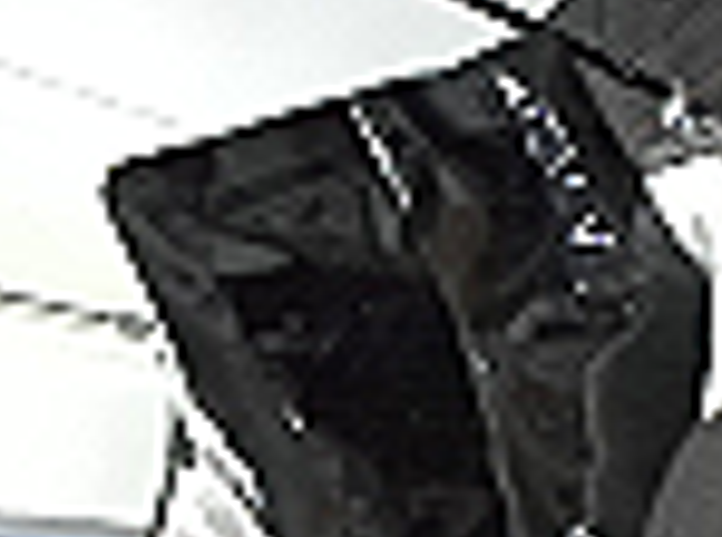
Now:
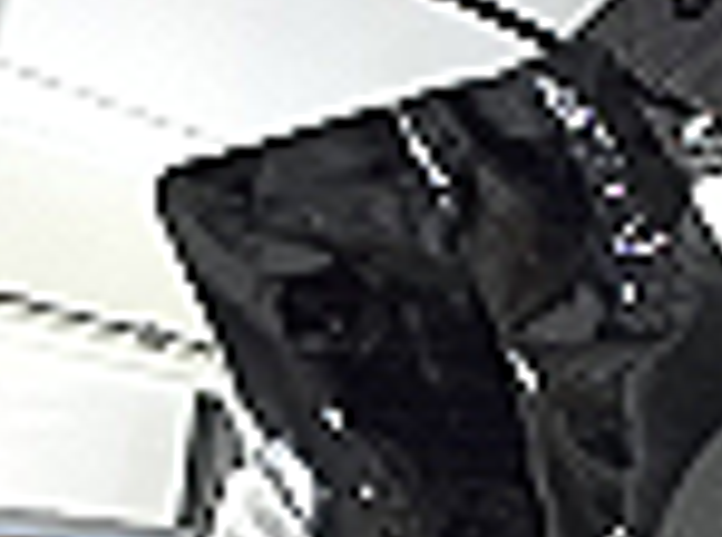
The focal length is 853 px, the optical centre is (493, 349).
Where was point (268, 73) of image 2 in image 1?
[235, 57]
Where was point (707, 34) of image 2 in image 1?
[680, 12]
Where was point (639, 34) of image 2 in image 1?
[609, 14]
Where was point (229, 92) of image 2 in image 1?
[196, 77]
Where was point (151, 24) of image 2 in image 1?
[112, 8]
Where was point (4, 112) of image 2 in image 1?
out of view
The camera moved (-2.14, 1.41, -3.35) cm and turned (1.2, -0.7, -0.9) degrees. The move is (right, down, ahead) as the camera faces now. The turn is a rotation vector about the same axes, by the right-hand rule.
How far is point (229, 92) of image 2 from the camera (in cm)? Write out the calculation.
Same point in image 1: (196, 77)
Lens distortion: small
Without the rotation = (196, 77) rotated by (-1.2, 0.7, 0.9) degrees = (214, 93)
Parallax in x = 214 − 229 = -15 px
Pixels from centre = 214 − 493 = -279 px
Depth = (focal length × move right − pixels from centre × move ahead) ÷ parallax = (853 × (-2.14) − (-279) × (-3.35)) ÷ (-15) = (-1825.42 − 934.65) ÷ (-15) = -2760.07 ÷ (-15) = 184.0 cm
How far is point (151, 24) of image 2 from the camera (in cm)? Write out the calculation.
Same point in image 1: (112, 8)
Lens distortion: small
Without the rotation = (112, 8) rotated by (-1.2, 0.7, 0.9) degrees = (133, 25)
Parallax in x = 133 − 151 = -18 px
Pixels from centre = 133 − 493 = -360 px
Depth = (focal length × move right − pixels from centre × move ahead) ÷ parallax = (853 × (-2.14) − (-360) × (-3.35)) ÷ (-18) = (-1825.42 − 1206) ÷ (-18) = -3031.42 ÷ (-18) = 168.4 cm
